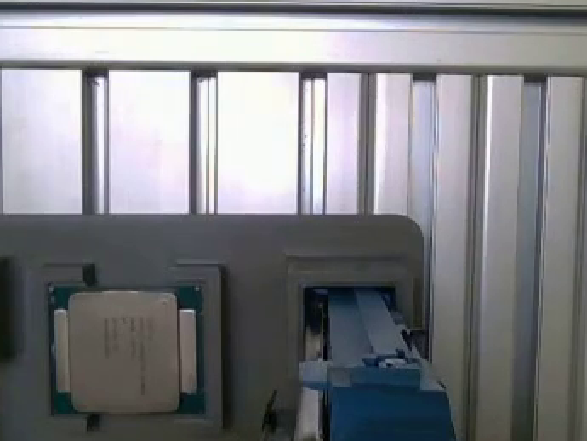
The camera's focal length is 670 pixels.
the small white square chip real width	1.5 in
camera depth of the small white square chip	8.8 in
